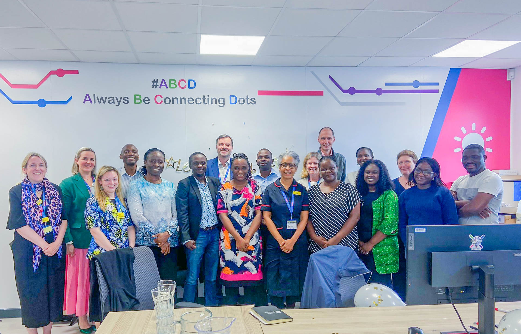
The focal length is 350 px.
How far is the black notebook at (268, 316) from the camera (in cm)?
182.1
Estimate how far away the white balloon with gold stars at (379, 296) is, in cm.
210.4
